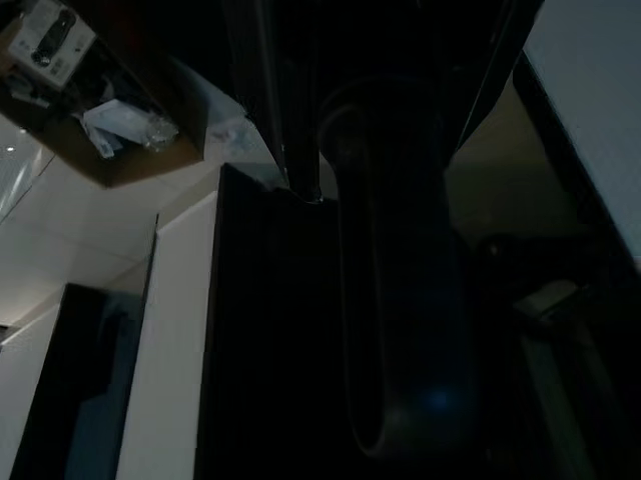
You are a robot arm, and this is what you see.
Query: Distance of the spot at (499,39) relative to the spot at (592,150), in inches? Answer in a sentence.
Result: The distance from the spot at (592,150) to the spot at (499,39) is 23.0 inches.
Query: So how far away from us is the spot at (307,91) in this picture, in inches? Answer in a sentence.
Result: Along the camera's viewing axis, the spot at (307,91) is 2.5 inches out.
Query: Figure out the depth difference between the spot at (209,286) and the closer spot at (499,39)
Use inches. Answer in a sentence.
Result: From the viewpoint, the spot at (209,286) is farther than the spot at (499,39) by approximately 35.6 inches.
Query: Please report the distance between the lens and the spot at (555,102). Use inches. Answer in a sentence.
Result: The spot at (555,102) lies at roughly 23.0 inches from the camera.
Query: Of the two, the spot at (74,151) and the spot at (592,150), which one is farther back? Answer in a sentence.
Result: Of the spot at (74,151) and the spot at (592,150), the one with the larger depth is the spot at (74,151).
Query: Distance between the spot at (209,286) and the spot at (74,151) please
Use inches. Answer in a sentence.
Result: The Euclidean distance from the spot at (209,286) to the spot at (74,151) measures 16.2 inches.
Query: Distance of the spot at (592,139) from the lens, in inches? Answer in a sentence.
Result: The spot at (592,139) lies at roughly 20.8 inches from the camera.
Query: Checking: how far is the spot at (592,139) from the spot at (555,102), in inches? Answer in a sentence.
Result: The estimated distance from the spot at (555,102) to the spot at (592,139) is 3.6 inches.
